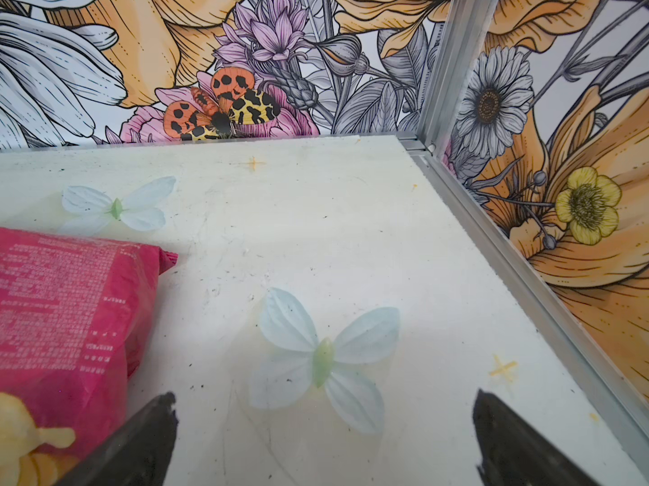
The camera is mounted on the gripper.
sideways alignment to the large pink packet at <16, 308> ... Left 14.4 cm
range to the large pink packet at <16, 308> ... 14.4 cm
